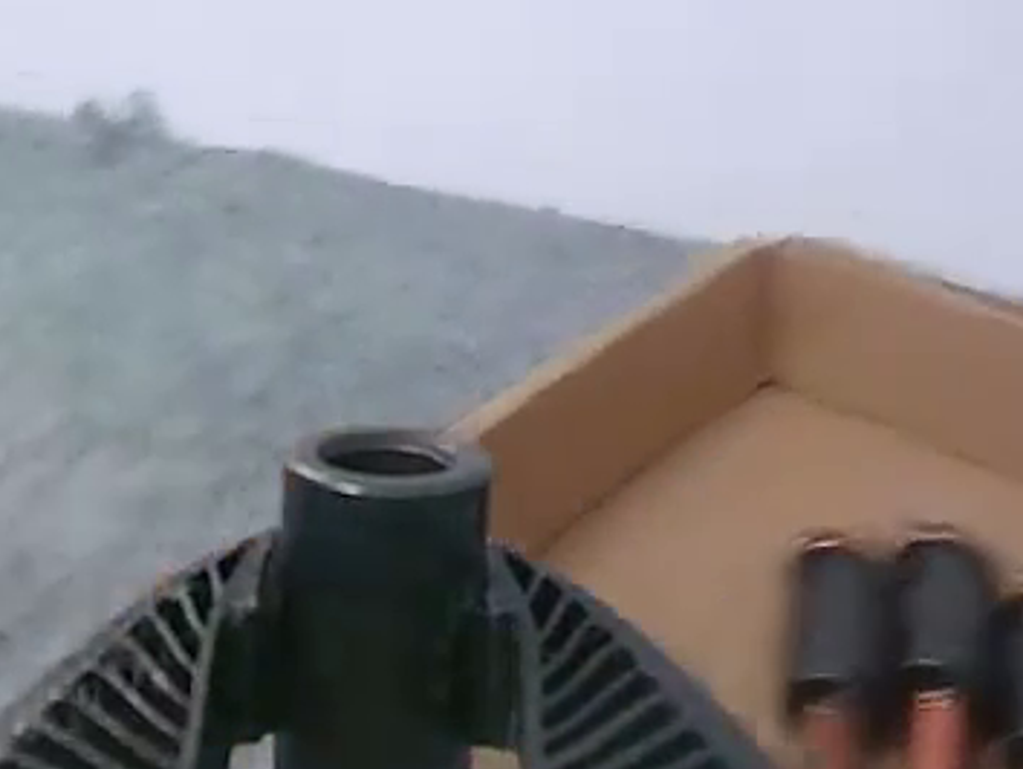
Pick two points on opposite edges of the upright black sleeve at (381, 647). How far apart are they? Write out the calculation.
Real size: about 2.1 cm
Endpoints: (267, 647), (498, 647)
Size in the image = 498 - 267 = 231 px
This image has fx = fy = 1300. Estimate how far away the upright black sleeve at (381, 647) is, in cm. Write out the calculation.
Distance from the camera = focal length * real size / size in the image = 1300 * 2.1 / 231 = 11.8 cm
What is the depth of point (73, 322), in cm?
35.8
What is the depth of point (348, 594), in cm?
11.1
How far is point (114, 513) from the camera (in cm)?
28.7
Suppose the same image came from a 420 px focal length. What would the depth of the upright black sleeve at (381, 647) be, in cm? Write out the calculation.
Distance from the camera = focal length * real size / size in the image = 420 * 2.1 / 231 = 3.8 cm
